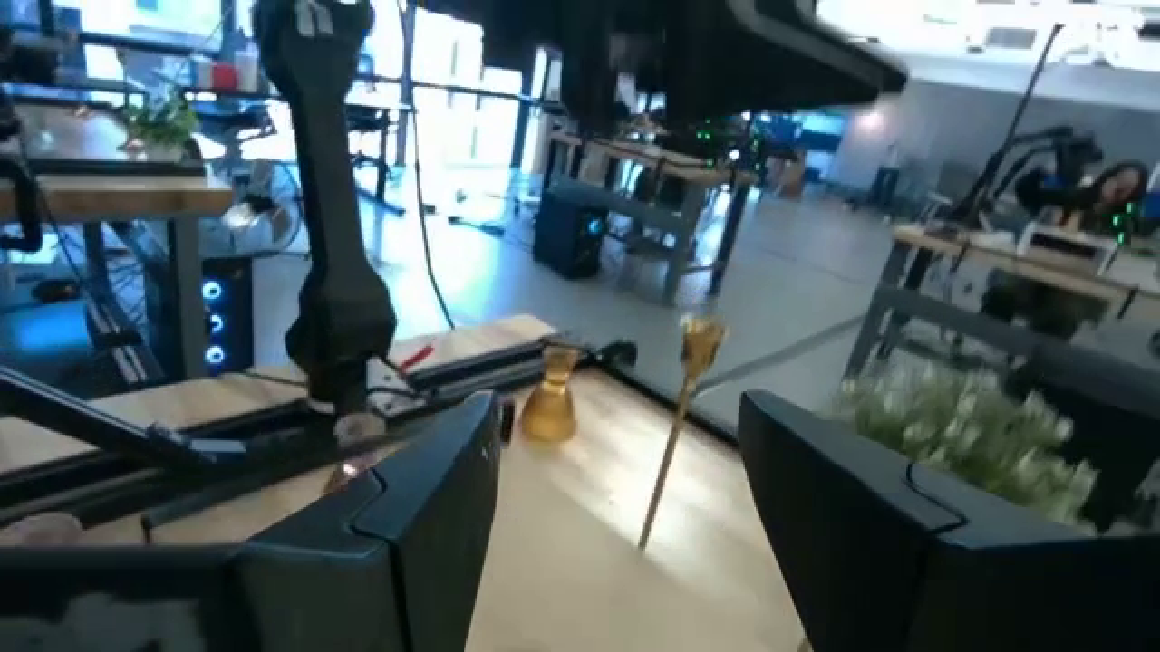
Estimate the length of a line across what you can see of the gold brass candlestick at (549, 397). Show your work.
Physical size ≈ 10.8 cm
Edge pixels: (547, 441), (552, 345)
Apparent size = √((552 − 547)² + (441 − 345)²) = 96 px
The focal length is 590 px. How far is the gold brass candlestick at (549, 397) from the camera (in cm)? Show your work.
Depth = focal length × physical size ÷ apparent size = 590 × 10.8 ÷ 96 = 66.4 cm
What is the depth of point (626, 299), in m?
3.506
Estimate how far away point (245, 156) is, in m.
3.279
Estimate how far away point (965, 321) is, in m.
2.494
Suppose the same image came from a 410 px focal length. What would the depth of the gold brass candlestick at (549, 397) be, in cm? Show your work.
Depth = focal length × physical size ÷ apparent size = 410 × 10.8 ÷ 96 = 46.1 cm
